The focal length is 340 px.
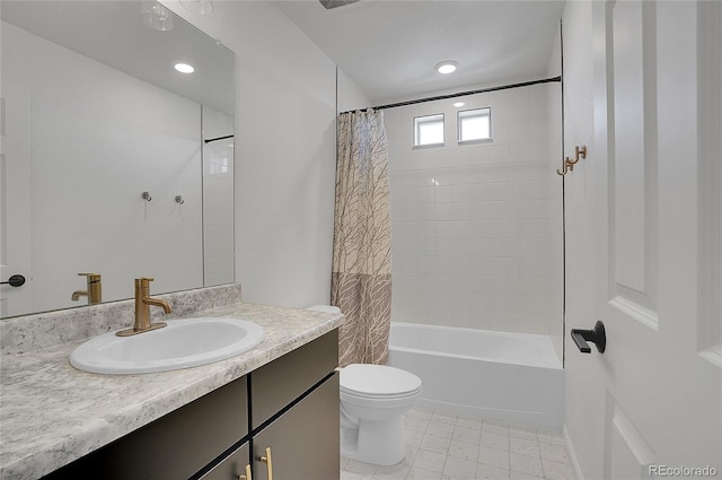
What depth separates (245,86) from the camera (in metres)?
1.67

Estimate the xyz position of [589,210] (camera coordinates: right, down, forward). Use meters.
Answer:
(0.98, -0.13, 1.44)

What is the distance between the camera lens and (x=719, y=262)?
1.26 ft

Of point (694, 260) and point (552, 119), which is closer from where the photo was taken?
point (694, 260)

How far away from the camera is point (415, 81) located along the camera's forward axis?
9.45 feet

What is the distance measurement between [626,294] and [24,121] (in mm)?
1510

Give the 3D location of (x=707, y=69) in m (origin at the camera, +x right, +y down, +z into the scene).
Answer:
(0.41, -0.20, 0.39)

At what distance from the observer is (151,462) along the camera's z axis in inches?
23.6

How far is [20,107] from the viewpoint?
904 mm

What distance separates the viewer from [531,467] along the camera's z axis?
1.72m

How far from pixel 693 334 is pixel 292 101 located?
6.78ft

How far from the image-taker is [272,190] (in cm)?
187

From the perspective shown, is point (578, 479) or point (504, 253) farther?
point (504, 253)

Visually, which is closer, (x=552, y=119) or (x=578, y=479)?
(x=578, y=479)

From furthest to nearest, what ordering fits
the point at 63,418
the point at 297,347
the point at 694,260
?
the point at 297,347 → the point at 63,418 → the point at 694,260

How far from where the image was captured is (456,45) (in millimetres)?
2326

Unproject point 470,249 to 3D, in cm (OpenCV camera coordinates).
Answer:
(97, 8, 297)

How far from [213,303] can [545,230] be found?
8.28 feet

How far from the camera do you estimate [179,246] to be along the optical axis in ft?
4.41

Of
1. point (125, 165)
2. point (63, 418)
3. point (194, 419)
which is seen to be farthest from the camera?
point (125, 165)

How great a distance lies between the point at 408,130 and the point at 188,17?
215cm

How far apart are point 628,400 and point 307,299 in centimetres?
181

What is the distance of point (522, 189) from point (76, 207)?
2862 mm
